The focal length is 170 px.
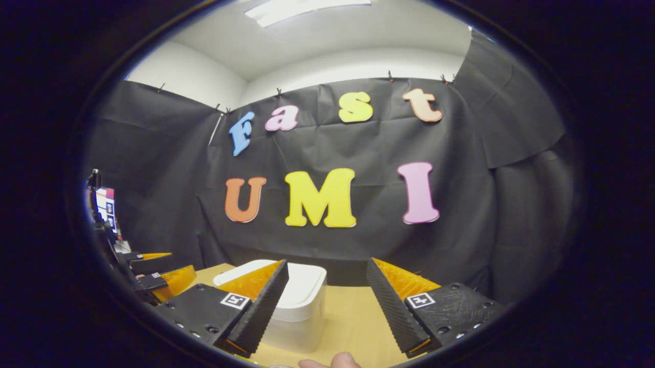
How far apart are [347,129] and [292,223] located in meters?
0.625

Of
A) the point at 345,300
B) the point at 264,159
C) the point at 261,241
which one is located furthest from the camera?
the point at 264,159

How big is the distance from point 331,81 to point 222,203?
1237 millimetres

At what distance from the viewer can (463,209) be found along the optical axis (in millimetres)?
554

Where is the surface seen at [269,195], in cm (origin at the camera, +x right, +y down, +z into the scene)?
(-33.2, 3.9, 85.7)

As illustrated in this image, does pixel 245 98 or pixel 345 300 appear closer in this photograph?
pixel 345 300

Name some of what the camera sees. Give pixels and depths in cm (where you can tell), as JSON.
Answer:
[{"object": "table", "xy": [353, 322]}, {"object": "garbage bin", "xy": [299, 306], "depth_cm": 19.6}]

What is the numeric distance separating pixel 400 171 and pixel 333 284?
701 mm

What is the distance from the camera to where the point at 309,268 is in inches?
15.05

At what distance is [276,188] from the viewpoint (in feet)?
2.804

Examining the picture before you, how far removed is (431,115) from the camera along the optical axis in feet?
2.093

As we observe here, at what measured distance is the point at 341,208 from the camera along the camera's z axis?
738 mm

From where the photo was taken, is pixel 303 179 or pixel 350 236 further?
pixel 303 179

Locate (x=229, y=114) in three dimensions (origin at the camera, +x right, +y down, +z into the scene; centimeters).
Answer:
(-89.0, -75.3, 110.4)

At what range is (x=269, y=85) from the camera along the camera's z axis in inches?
57.18

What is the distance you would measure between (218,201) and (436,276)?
139.7 centimetres

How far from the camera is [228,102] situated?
1393 millimetres

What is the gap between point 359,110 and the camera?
0.795 m
